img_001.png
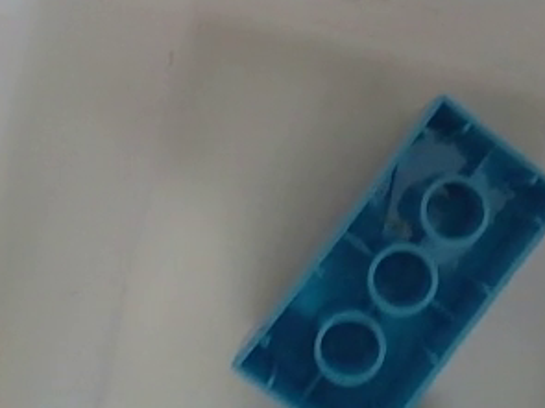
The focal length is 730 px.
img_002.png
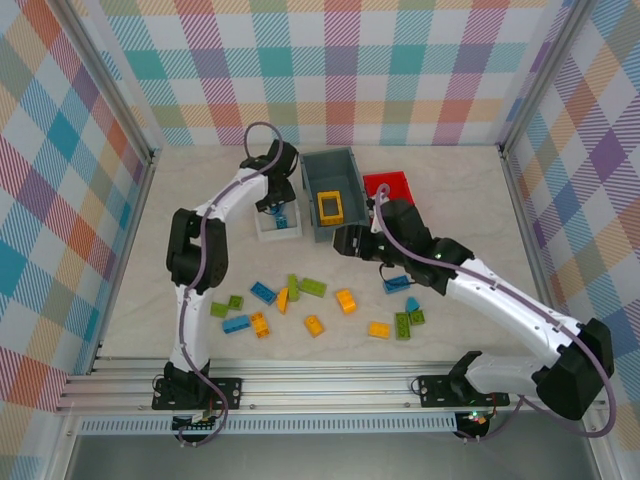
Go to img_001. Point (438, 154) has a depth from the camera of 13 cm.
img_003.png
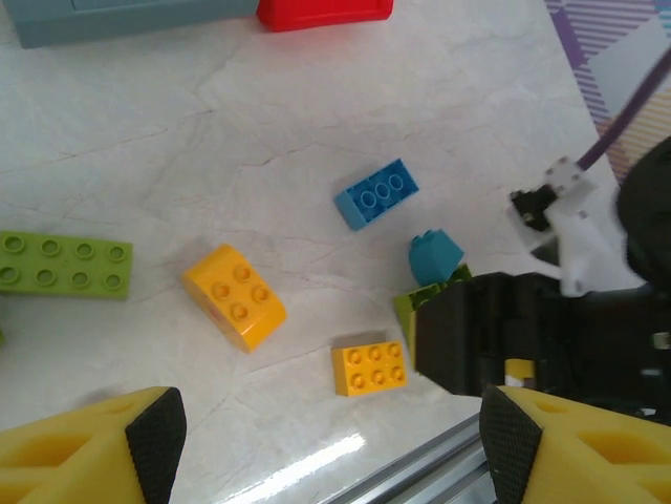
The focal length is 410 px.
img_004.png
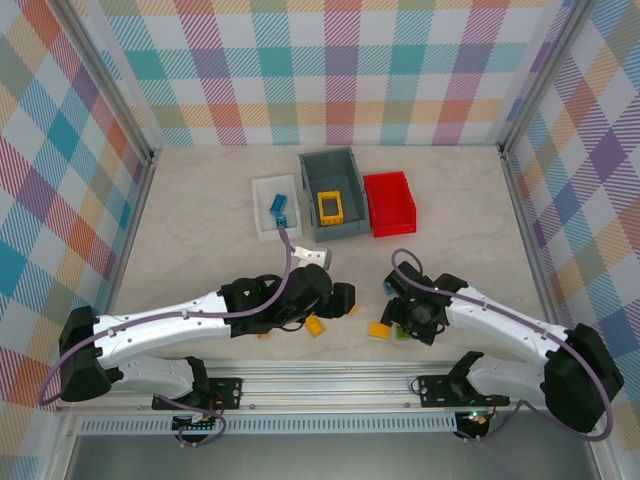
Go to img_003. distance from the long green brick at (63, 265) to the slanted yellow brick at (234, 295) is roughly 9 cm
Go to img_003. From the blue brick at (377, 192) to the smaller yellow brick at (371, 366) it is 13 cm.
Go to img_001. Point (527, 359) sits 15 cm from the camera.
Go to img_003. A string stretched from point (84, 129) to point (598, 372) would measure 32 cm.
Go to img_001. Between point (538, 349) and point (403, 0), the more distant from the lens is point (538, 349).
